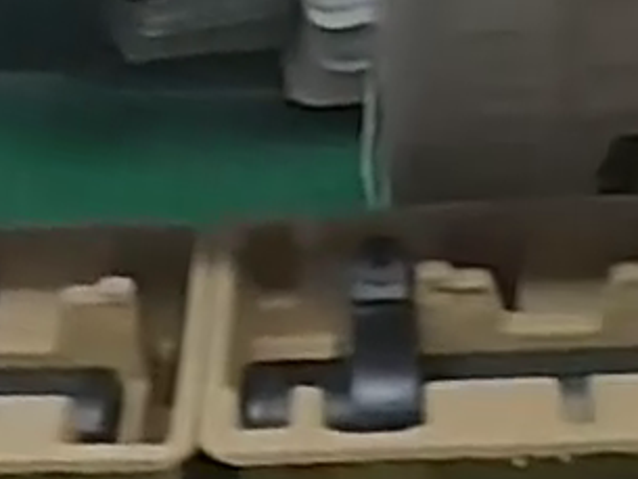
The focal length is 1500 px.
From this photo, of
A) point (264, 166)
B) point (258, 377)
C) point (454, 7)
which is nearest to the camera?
point (258, 377)

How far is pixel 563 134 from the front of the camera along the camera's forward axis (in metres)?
0.720

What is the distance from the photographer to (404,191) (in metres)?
0.730

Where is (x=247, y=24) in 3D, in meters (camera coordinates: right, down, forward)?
(-0.043, -0.131, 0.917)

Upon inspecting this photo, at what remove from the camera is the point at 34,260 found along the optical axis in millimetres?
654

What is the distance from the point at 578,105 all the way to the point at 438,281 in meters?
0.140

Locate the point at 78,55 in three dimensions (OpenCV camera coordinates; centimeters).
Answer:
(-15.1, -11.5, 94.0)

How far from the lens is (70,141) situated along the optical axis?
95.6cm

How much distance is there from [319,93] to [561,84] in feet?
0.765

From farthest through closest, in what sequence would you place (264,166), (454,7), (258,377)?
(264,166) → (454,7) → (258,377)

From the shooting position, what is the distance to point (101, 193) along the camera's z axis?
963 mm

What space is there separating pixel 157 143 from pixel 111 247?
0.312 m

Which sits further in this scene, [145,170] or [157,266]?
[145,170]

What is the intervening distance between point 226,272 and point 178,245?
0.030 m

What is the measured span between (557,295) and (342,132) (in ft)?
0.983

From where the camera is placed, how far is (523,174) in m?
0.729

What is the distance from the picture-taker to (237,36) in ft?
3.014

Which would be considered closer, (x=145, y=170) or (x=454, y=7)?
(x=454, y=7)

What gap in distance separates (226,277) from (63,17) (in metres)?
0.367

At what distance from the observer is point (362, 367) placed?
0.581 m

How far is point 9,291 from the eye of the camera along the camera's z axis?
0.656m

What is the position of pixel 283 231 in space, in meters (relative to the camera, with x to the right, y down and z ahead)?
(-0.015, -0.004, 0.643)

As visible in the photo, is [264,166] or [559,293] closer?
[559,293]
